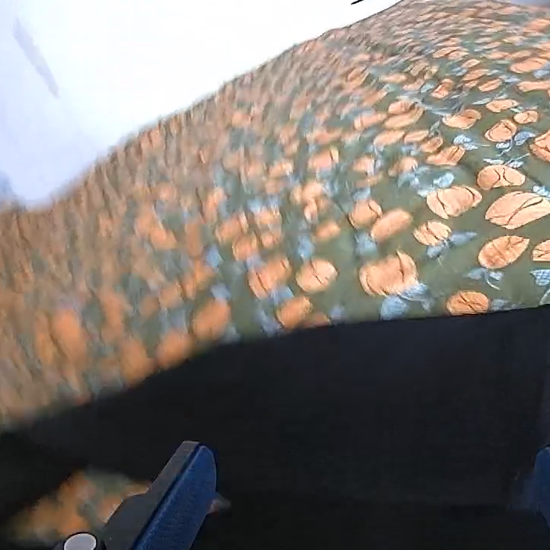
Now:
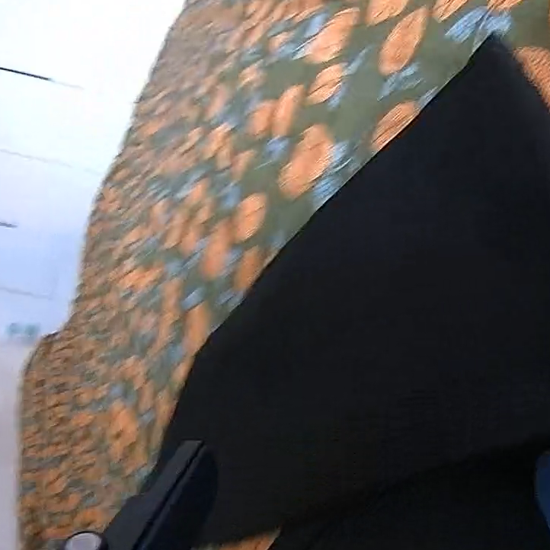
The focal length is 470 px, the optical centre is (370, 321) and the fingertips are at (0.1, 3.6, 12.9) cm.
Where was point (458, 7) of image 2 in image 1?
[549, 260]
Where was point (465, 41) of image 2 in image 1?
[541, 287]
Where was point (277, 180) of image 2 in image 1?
[355, 269]
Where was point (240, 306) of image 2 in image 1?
[273, 337]
